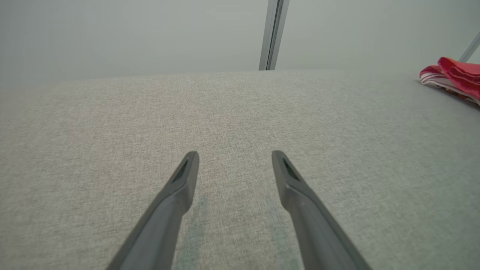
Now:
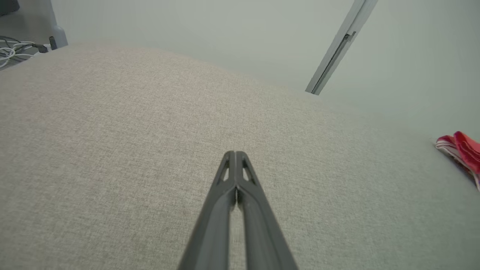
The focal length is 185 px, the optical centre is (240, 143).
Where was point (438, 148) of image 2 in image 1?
[424, 84]
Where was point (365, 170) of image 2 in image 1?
[375, 159]
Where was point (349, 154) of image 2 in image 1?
[344, 142]
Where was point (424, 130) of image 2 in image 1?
[390, 67]
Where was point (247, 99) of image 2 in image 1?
[178, 116]
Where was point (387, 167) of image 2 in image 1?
[397, 139]
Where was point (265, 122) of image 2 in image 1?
[211, 146]
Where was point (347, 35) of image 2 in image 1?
out of view
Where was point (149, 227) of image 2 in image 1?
out of view
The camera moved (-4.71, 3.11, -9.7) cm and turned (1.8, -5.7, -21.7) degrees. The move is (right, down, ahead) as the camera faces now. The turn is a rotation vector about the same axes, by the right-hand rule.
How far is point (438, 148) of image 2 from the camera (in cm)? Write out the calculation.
Match in image 1: (424, 84)
Lens distortion: too large to triangulate
Depth by eye ≈ 41.3 cm
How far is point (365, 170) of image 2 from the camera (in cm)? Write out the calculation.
Match in image 1: (375, 159)
Lens distortion: small
With the camera's turn undone = (375, 159) rotated by (-1.8, 5.7, 21.7) degrees = (388, 223)
Parallax in y = 223 - 170 = 53 px
Pixels from centre = 223 - 143 = 80 px
Depth = (focal length · move down - pixels from centre · move ahead) / parallax = (185 · 3.11 - 80 · (-9.7)) / 53 = (575.35 - (-776)) / 53 = 1351.35 / 53 = 25.5 cm
